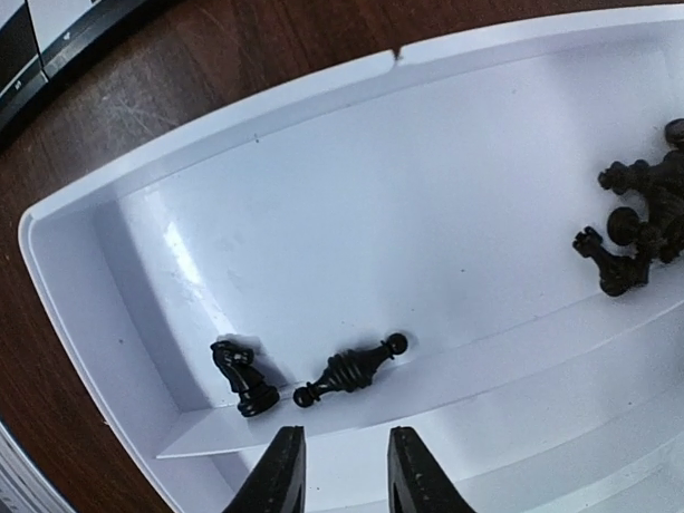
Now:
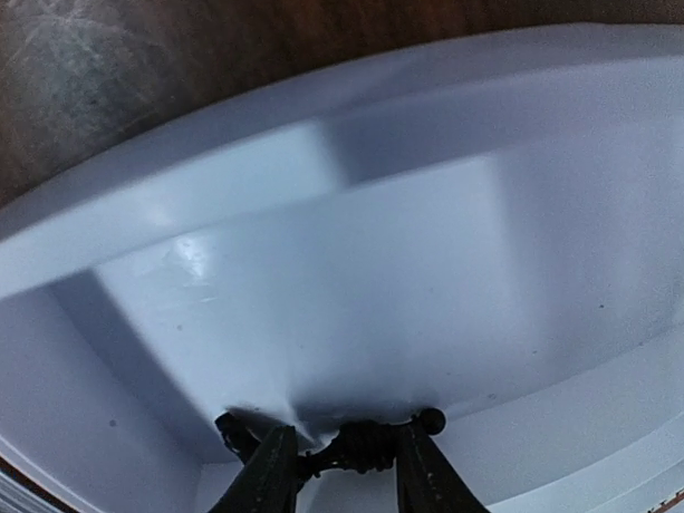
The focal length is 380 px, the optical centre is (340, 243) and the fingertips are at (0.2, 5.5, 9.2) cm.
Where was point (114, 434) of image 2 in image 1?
[120, 348]
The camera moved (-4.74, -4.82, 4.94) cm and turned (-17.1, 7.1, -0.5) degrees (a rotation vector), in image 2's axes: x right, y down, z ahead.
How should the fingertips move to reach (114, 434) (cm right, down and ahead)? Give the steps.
Match in image 1: (120, 348)
Lens distortion: too large to triangulate
Estimated depth ≈ 8.1 cm
Right of the camera ≈ -6.1 cm
Down from the camera ≈ 5.1 cm
From the fingertips = (right, down, depth) - fingertips = (-6.1, 5.1, 8.1) - (0.2, 5.5, 9.2) = (-6.3, -0.4, -1.1) cm
Would the fingertips close on that exact spot? no
